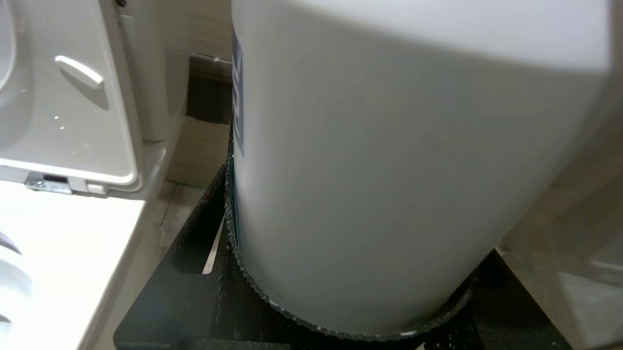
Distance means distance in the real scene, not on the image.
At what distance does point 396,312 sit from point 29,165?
19.46 inches

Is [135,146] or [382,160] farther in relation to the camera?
[135,146]

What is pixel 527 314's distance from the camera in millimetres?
77

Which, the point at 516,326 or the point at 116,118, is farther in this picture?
the point at 116,118

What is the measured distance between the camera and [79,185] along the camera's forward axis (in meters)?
0.44

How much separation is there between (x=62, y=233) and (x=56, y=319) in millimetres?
100

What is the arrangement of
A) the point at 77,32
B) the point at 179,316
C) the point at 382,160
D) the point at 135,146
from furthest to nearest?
1. the point at 135,146
2. the point at 77,32
3. the point at 179,316
4. the point at 382,160

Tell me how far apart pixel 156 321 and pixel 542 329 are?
73mm

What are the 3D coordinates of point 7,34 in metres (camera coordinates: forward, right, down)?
(0.337, -0.282, -0.131)

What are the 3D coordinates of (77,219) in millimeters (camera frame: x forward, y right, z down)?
(440, -283, 54)

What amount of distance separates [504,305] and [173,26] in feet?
1.52

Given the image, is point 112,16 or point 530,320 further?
point 112,16

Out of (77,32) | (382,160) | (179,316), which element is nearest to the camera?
(382,160)

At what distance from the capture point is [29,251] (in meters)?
0.41

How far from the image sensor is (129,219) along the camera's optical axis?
0.46m

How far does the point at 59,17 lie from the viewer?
31.1 centimetres

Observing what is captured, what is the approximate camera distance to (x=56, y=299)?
39.0 centimetres

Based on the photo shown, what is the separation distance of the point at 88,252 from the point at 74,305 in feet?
0.20

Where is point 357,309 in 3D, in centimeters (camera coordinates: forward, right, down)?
(7.0, 0.9, 2.5)

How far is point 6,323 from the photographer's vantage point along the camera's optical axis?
52.4cm

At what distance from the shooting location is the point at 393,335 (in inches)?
2.93

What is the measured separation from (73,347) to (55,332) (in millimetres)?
27

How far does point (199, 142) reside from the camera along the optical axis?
877 mm
